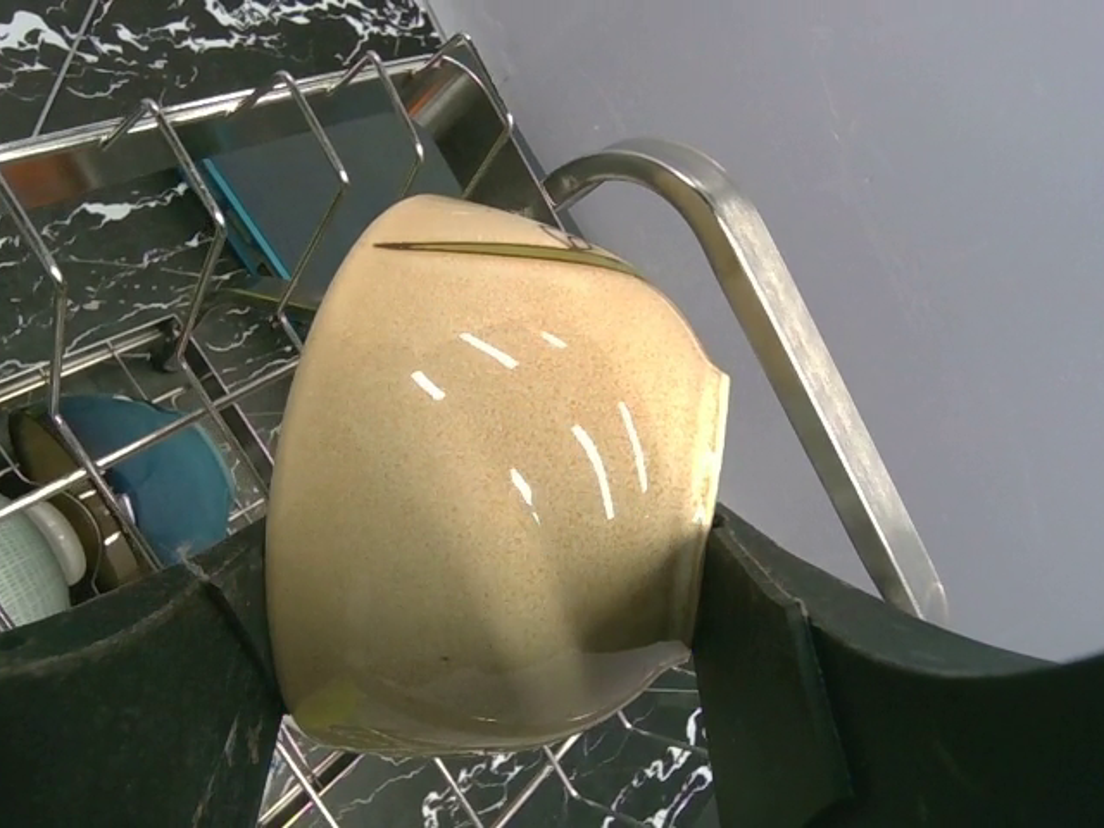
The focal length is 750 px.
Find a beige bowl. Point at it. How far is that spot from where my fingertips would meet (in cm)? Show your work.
Where the fingertips would meet: at (501, 510), depth ≈ 14.9 cm
Beige bowl: at (501, 447), depth ≈ 10.5 cm
Forward = object depth - fingertip depth = 10.5 - 14.9 = -4.4 cm
Right of the fingertips ≈ 0.2 cm
Down from the fingertips ≈ -1.4 cm
Straight-line distance = √(forward² + right² + down²) = √((-4.4)² + 0.2² + (-1.4)²) = 4.6 cm
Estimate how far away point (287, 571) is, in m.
0.106
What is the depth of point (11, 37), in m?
0.480
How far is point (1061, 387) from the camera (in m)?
0.539
